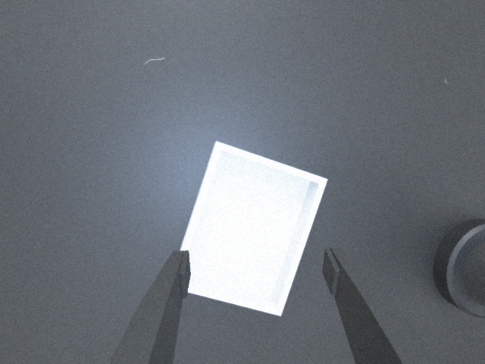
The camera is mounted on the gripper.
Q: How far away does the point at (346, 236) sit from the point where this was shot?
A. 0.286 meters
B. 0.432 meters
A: A.
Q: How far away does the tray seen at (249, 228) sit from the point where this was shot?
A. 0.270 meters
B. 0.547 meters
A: A.
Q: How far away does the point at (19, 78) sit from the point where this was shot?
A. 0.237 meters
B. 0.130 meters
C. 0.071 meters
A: A.
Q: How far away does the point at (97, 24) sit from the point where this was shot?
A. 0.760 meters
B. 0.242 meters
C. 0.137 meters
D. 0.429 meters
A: B.
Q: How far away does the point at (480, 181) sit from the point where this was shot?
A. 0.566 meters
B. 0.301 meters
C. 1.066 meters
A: B.
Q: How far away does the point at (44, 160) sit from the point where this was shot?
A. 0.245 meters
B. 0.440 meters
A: A.
